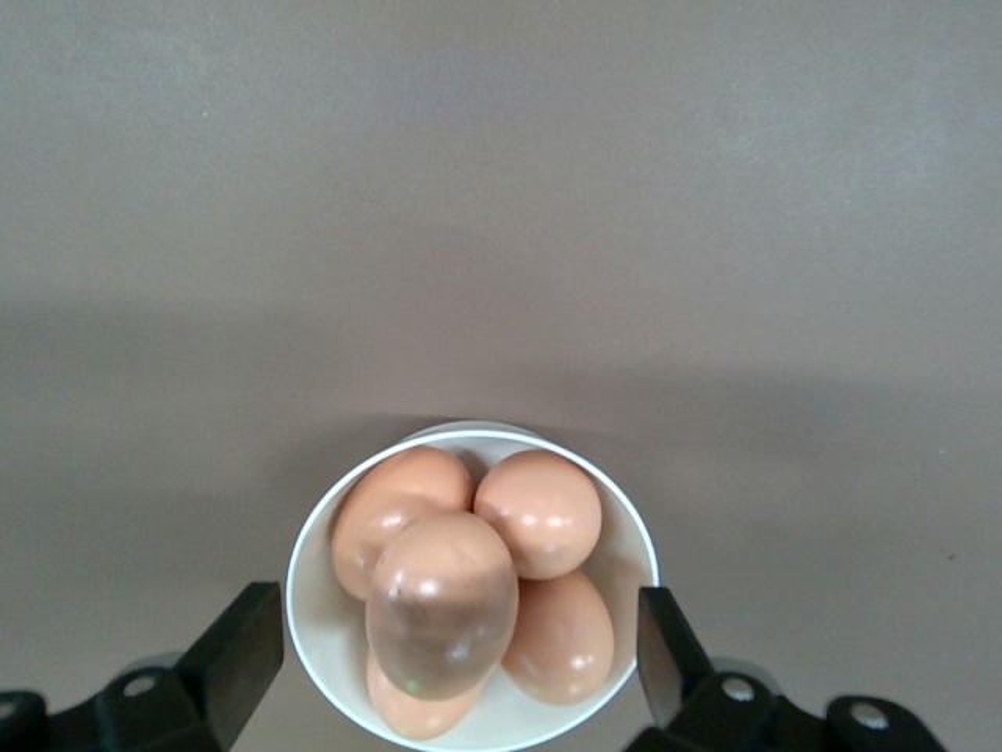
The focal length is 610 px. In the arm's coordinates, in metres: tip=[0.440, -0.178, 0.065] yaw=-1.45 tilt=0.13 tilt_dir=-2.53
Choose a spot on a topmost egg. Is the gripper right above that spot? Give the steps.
Topmost egg: at (442, 603)
Going straight down, the gripper lands at: (464, 599)
Error right in the picture ~ -0.006 m
Error up in the picture ~ 0.001 m
Picture right, in the arm's axes = (cos(yaw), sin(yaw)) = (cos(-1.45), sin(-1.45)) = (0.121, -0.993)
Picture up, in the arm's axes = (-sin(yaw), cos(yaw)) = (0.993, 0.121)
Move = error right * picture right + error up * picture up = -0.006 * (0.121, -0.993) + 0.001 * (0.993, 0.121) = (0.000, 0.006) m
Target = tip + move = (0.440, -0.178) + (0.000, 0.006) = (0.440, -0.172) m
Length of the move = sqrt(0.000**2 + 0.006**2) = 0.006 m
Lined up (within 0.02 m)? 0.006 < 0.02, so yes
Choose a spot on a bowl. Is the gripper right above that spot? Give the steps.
Bowl: at (321, 627)
Going straight down, the gripper lands at: (464, 599)
Error right in the picture ~ -0.049 m
Error up in the picture ~ -0.033 m
Picture right, in the arm's axes = (cos(yaw), sin(yaw)) = (cos(-1.45), sin(-1.45)) = (0.121, -0.993)
Picture up, in the arm's axes = (-sin(yaw), cos(yaw)) = (0.993, 0.121)
Move = error right * picture right + error up * picture up = -0.049 * (0.121, -0.993) + (-0.033) * (0.993, 0.121) = (-0.039, 0.045) m
Target = tip + move = (0.440, -0.178) + (-0.039, 0.045) = (0.401, -0.133) m
Length of the move = sqrt((-0.039)**2 + 0.045**2) = 0.060 m
Lined up (within 0.02 m)? 0.060 >= 0.02, so no
